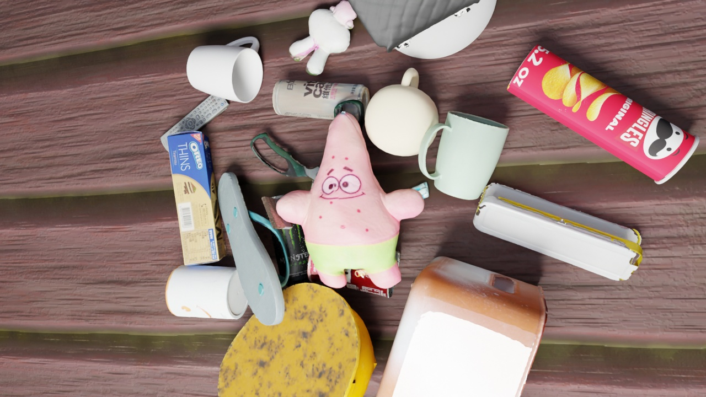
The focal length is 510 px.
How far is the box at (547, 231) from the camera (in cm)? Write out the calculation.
Edges: (477, 204), (641, 261)
True size ≈ 22.9 cm
Size in pixels = √((641 − 477)² + (261 − 204)²) = 174 px
Depth = focal length × true size ÷ size in pixels = 510 × 22.9 ÷ 174 = 67.1 cm
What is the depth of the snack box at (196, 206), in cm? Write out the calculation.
Edges: (186, 132), (205, 264)
True size ≈ 21.2 cm
Size in pixels = √((205 − 186)² + (264 − 132)²) = 133 px
Depth = focal length × true size ÷ size in pixels = 510 × 21.2 ÷ 133 = 81.3 cm
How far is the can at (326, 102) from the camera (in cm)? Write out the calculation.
Edges: (272, 96), (368, 103)
True size ≈ 14.2 cm
Size in pixels = √((368 − 272)² + (103 − 96)²) = 96 px
Depth = focal length × true size ÷ size in pixels = 510 × 14.2 ÷ 96 = 75.4 cm
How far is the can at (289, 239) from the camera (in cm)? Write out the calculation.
Edges: (278, 195), (298, 283)
True size ≈ 13.7 cm
Size in pixels = √((298 − 278)² + (283 − 195)²) = 90 px
Depth = focal length × true size ÷ size in pixels = 510 × 13.7 ÷ 90 = 77.6 cm
